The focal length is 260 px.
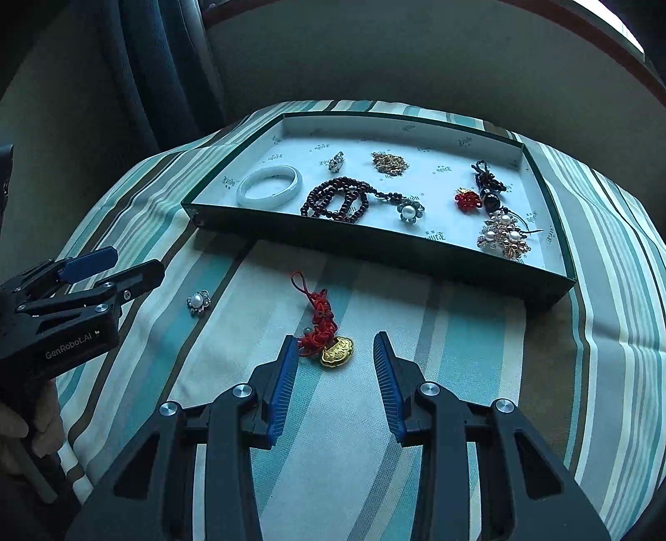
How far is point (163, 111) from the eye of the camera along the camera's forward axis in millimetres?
550

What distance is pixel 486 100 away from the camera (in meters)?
0.479

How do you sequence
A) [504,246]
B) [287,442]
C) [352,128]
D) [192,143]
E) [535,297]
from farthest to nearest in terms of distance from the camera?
[192,143]
[352,128]
[504,246]
[535,297]
[287,442]

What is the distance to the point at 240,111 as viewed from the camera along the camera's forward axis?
0.772 metres

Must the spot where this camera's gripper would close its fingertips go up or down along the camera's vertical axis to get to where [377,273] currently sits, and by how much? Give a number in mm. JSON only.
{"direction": "up", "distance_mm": 41}

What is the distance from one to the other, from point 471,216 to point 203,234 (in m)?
0.252

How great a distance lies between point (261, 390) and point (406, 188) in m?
0.214

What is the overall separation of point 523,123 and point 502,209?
0.626 m

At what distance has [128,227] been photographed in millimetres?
262

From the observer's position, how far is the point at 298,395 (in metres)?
0.135

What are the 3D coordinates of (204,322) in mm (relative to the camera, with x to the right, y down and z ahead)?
(-96, 32, 169)

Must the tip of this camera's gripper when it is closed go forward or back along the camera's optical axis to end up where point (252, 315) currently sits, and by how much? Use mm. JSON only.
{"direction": "forward", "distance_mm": 39}

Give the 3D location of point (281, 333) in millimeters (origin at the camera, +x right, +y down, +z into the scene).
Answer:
(-34, 35, 159)

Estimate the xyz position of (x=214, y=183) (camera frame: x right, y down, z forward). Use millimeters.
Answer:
(-128, -102, 237)

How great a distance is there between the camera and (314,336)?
0.147 m

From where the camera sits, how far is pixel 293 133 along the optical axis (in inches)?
12.70

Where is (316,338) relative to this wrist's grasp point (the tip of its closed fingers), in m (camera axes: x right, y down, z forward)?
(-0.012, -0.002, 0.017)

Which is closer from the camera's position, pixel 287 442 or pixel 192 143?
pixel 287 442

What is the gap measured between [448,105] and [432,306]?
0.690 meters

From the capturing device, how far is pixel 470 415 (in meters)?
0.063

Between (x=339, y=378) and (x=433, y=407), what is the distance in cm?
7.9

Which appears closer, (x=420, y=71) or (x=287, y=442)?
(x=287, y=442)

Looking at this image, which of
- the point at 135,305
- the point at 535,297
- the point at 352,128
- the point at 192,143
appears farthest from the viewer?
the point at 192,143

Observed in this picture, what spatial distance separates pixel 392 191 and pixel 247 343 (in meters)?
0.180

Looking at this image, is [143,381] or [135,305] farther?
[135,305]

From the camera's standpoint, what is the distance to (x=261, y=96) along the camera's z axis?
0.702 m

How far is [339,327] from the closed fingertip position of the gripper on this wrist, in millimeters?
29
